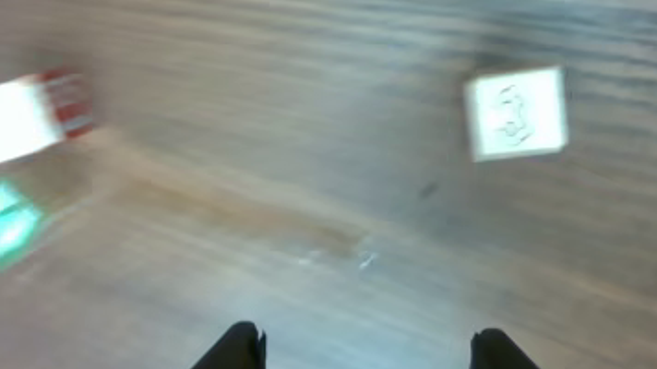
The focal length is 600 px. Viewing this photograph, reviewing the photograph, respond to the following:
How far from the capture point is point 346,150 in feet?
0.841

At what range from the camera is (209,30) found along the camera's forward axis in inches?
10.06

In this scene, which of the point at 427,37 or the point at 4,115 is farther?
the point at 4,115

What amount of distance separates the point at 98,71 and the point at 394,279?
0.528ft

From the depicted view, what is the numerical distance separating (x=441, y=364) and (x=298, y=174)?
0.108 meters

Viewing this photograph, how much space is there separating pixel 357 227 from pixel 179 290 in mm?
94

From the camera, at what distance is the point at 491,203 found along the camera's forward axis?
0.247 meters

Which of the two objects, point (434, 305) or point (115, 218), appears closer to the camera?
point (434, 305)

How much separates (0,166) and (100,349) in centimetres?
10.3

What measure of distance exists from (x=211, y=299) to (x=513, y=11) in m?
0.189

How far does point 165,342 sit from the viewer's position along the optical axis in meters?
0.308

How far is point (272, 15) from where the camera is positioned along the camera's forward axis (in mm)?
247

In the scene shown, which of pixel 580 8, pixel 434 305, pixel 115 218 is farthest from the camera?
pixel 115 218

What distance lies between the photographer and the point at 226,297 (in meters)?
0.292

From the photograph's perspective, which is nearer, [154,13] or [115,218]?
[154,13]

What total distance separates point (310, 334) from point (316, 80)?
0.392 ft

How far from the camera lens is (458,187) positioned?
0.817 feet

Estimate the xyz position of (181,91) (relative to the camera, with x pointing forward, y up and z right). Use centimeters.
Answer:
(26.7, 4.1, -6.4)

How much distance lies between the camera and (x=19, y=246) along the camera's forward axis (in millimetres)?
274

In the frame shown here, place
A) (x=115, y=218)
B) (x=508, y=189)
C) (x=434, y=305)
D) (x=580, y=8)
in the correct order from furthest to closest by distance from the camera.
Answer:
(x=115, y=218)
(x=434, y=305)
(x=508, y=189)
(x=580, y=8)

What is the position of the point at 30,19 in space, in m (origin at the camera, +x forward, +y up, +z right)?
(0.274, 0.074, -0.133)

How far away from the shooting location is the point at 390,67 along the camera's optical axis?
24.1cm

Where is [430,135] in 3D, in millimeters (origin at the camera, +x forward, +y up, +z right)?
(246, 20, 43)
